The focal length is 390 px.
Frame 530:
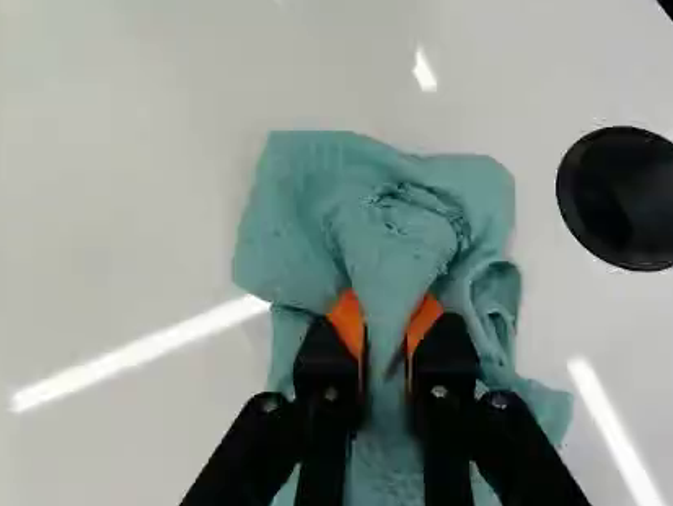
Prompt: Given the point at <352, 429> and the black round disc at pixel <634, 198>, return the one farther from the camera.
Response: black round disc at pixel <634, 198>

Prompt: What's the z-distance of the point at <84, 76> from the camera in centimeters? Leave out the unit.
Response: 26.5

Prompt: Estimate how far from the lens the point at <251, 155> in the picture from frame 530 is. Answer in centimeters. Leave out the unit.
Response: 23.9

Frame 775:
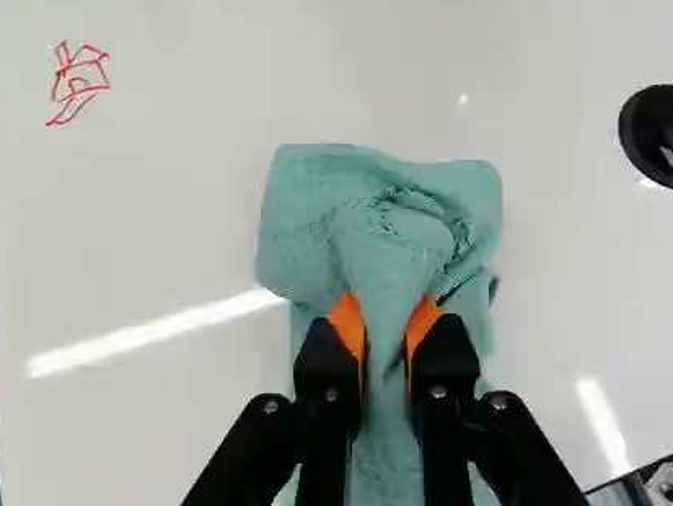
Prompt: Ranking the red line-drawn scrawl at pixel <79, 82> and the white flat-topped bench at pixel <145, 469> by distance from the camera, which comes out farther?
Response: red line-drawn scrawl

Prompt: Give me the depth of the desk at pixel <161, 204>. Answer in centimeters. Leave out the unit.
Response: 28.6

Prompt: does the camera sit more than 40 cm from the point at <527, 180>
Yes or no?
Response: no

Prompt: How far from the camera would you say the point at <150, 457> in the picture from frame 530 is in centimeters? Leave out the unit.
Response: 20.8

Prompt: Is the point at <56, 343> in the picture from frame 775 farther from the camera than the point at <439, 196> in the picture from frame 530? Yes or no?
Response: yes

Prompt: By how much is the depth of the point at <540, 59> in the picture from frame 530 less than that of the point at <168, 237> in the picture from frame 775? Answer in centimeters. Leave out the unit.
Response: 4.5

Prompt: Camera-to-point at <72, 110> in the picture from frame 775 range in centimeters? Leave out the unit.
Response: 31.5

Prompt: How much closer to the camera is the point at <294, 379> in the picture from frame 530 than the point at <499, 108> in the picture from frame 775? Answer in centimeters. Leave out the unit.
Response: 15.4

